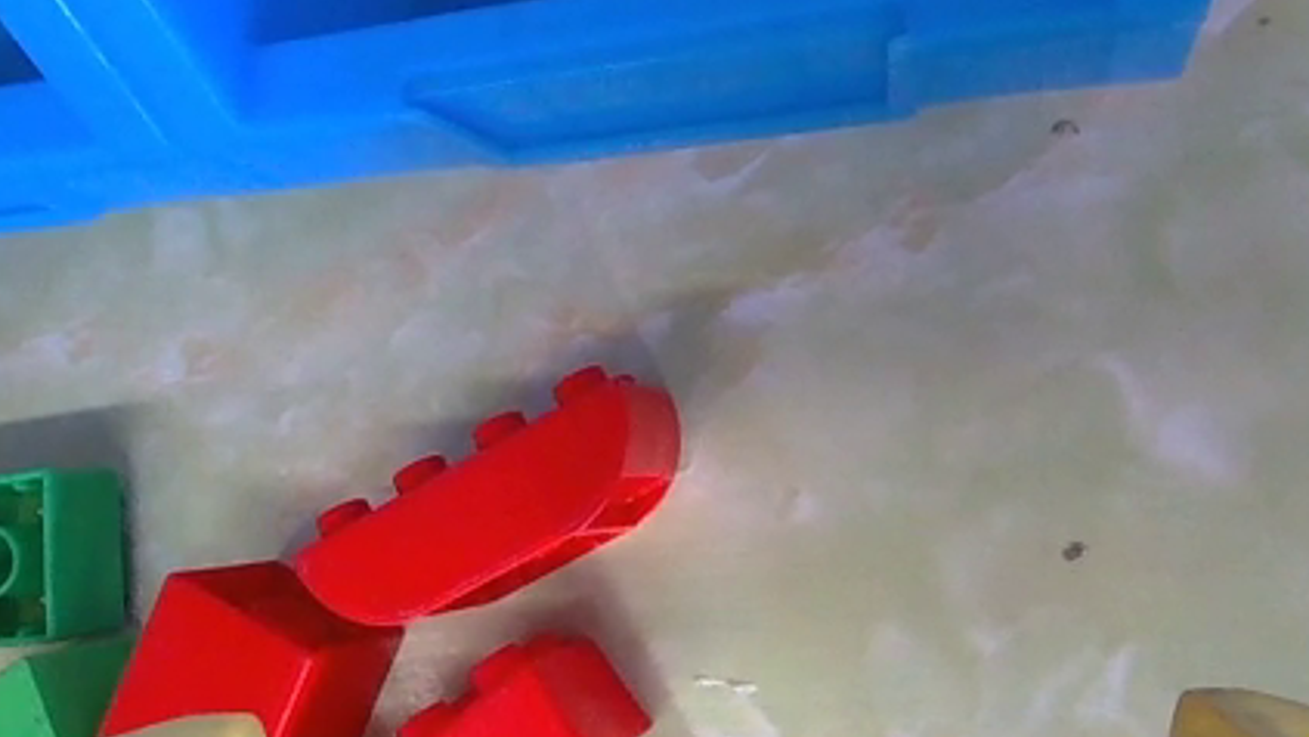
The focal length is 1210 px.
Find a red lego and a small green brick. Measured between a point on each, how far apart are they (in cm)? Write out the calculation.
Red lego: pixel (236, 636), depth ≈ 20.0 cm
Small green brick: pixel (44, 704), depth ≈ 20.8 cm
Offset in the image plane ≈ 4.0 cm
Depth offset = 20.8 − 20.0 = 0.8 cm
Distance = √(offset in the image plane² + depth offset²) = √(4.0² + 0.8²) = 4.1 cm
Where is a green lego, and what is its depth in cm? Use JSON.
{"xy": [10, 558], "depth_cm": 23.1}
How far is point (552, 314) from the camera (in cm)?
22.8
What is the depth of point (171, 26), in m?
0.171
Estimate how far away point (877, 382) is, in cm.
21.1
